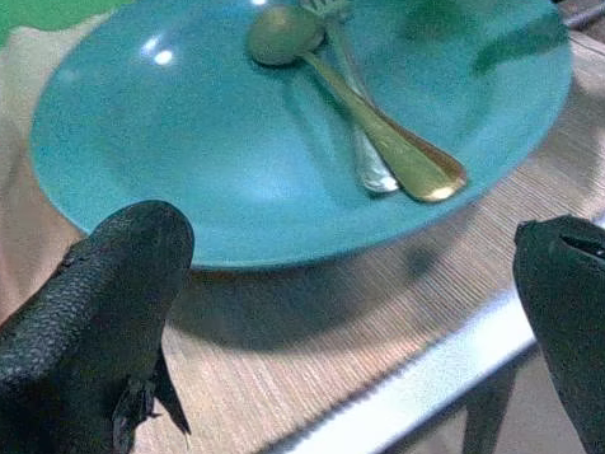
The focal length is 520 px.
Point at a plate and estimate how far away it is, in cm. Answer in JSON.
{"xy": [158, 110], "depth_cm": 25.1}
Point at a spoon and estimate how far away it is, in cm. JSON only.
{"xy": [285, 33], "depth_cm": 25.6}
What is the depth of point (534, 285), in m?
0.092
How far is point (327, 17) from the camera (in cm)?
26.7
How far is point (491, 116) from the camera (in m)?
0.197
